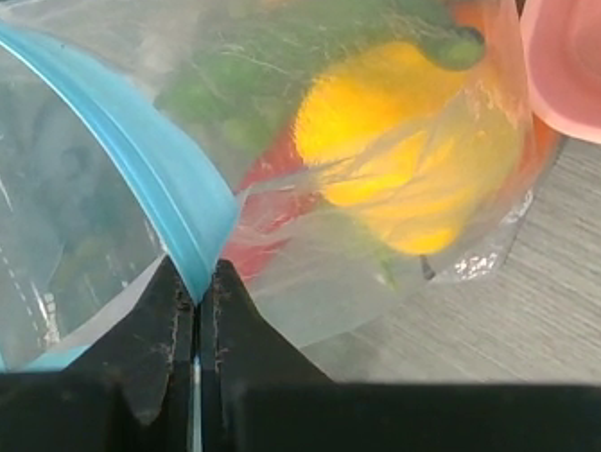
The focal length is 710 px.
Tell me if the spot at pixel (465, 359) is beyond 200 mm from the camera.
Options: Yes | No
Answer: Yes
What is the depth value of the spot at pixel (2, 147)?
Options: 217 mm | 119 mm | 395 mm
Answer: 217 mm
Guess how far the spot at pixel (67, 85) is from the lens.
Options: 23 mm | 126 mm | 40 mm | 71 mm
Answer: 126 mm
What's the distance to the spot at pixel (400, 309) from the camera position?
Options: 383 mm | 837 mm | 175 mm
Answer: 383 mm
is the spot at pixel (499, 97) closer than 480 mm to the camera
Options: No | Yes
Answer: Yes
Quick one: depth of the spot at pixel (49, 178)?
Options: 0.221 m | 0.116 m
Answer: 0.221 m
